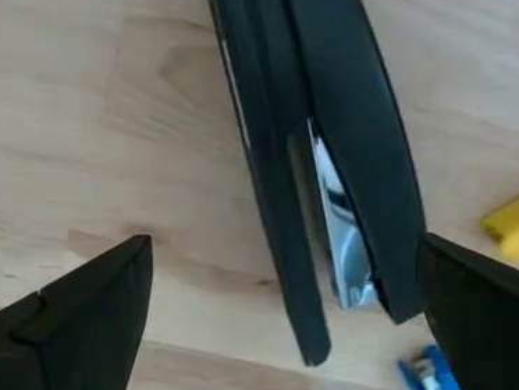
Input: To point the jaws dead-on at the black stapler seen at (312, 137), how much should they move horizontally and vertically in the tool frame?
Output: 1.5 cm right, 1.4 cm up
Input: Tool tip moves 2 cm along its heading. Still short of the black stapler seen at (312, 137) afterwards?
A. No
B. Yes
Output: B
